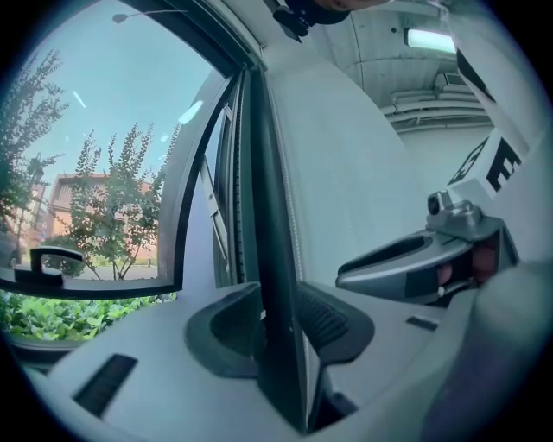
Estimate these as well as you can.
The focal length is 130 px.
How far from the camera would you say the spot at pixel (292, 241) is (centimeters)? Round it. 22 cm, roughly.
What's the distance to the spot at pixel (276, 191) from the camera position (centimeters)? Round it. I'd estimate 22 cm.
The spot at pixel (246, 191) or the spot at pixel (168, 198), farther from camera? That would be the spot at pixel (168, 198).
